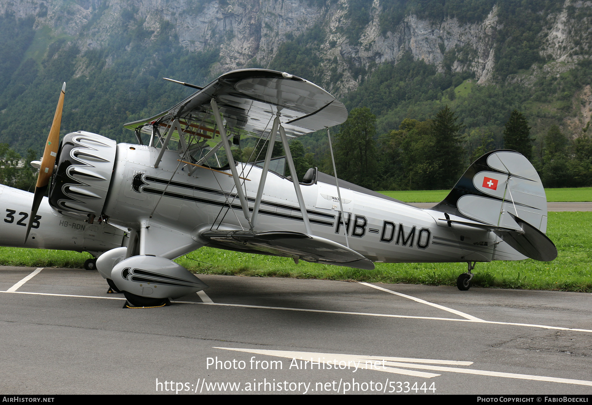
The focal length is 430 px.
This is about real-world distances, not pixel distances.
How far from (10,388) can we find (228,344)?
1.87 metres

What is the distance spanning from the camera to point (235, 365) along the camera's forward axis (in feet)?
12.2

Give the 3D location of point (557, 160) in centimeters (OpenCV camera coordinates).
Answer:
(4115, -662, 6738)

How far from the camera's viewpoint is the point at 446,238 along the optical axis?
27.2 feet

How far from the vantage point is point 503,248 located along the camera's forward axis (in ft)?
27.5

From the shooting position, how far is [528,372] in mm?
3641

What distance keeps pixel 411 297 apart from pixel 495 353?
10.5 feet

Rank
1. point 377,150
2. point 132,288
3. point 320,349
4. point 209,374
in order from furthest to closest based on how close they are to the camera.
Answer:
point 377,150, point 132,288, point 320,349, point 209,374

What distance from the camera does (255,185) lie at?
734 centimetres

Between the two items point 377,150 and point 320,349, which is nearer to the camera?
point 320,349

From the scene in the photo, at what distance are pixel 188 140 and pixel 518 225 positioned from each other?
633 centimetres

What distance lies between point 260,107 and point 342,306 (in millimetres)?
3331

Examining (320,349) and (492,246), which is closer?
(320,349)

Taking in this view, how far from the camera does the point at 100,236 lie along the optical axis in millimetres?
10367

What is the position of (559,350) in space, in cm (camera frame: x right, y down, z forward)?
(265, 149, 431)

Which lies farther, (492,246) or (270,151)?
(492,246)

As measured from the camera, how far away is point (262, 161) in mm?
8133

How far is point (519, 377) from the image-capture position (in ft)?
11.5

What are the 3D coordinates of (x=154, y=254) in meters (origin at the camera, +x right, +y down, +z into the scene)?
(-2.22, 0.81, 6.68)

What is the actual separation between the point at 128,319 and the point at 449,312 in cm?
438

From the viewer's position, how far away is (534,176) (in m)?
8.41

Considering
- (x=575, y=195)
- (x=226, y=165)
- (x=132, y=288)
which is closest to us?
(x=132, y=288)

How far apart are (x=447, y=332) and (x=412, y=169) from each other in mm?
75570
